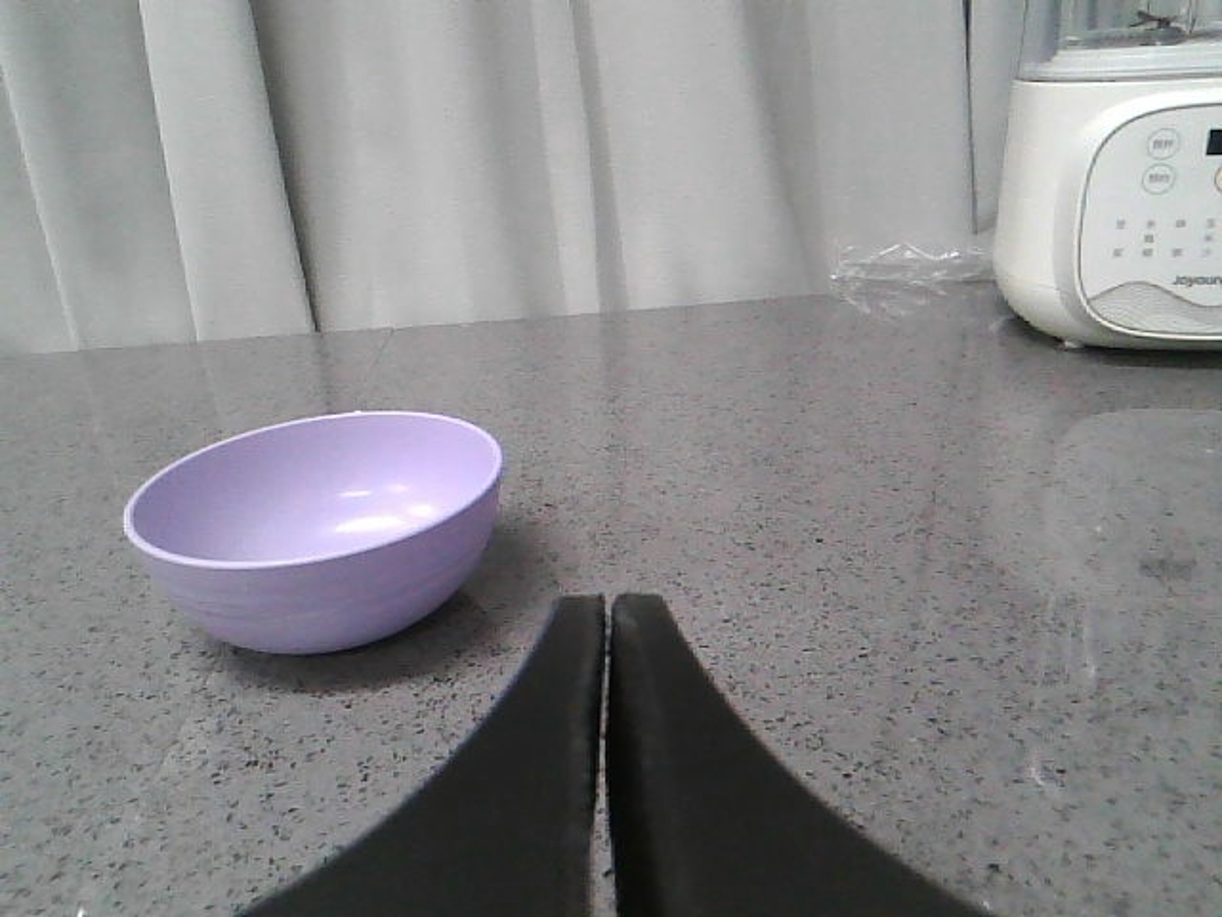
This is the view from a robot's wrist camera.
[request] What's the z-distance of the bowl from the camera?
[reply] 39.6 centimeters.
[request] Tell me how wide the bowl is.
[reply] 11.4 centimeters.
